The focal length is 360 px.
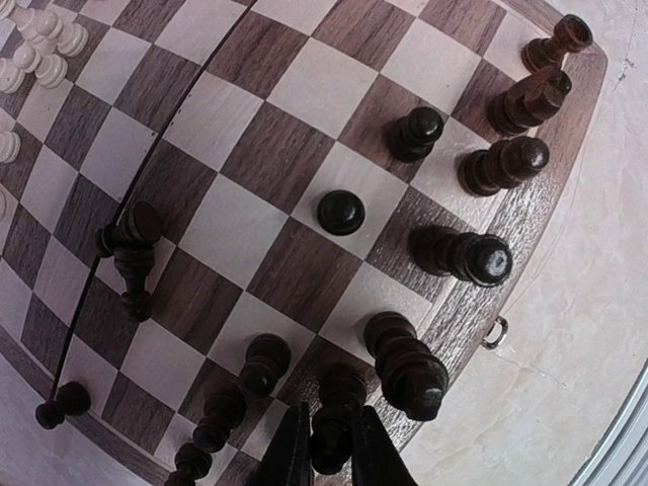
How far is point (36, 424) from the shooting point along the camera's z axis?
0.158 metres

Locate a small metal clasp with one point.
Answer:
(495, 332)

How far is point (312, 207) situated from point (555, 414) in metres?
0.166

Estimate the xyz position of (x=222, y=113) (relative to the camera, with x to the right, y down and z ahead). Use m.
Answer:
(-0.037, -0.047, 0.121)

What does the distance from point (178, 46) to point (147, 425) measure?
158 millimetres

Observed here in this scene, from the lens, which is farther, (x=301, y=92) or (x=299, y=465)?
(x=301, y=92)

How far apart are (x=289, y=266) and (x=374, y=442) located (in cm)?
6.7

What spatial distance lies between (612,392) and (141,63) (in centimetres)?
29.0

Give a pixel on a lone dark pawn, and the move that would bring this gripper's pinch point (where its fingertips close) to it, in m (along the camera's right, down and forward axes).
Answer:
[340, 212], offset (0.004, -0.061, 0.017)

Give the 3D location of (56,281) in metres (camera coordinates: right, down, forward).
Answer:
(-0.118, 0.017, 0.125)

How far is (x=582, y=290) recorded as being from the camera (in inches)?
5.71

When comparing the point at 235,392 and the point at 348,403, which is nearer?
the point at 348,403

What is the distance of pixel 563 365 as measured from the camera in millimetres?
147

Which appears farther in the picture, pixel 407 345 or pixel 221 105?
pixel 221 105

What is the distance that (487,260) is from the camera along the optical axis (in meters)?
0.075

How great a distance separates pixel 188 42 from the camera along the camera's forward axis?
0.120 meters

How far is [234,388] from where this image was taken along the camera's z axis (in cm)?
12.6

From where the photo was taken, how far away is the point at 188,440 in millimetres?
127

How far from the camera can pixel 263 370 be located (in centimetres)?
9.9
